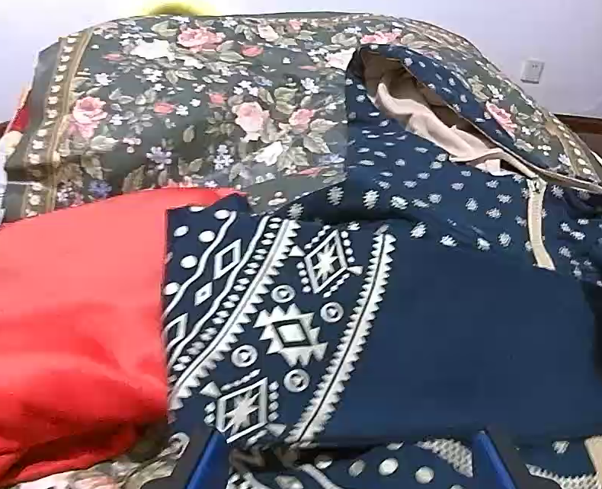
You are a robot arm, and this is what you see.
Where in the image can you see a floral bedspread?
(196,92)
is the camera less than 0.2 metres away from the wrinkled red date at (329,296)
Not in frame
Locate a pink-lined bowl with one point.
No pink-lined bowl in this image
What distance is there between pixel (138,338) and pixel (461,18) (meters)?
1.53 metres
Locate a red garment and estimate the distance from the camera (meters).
(44,350), 0.24 metres
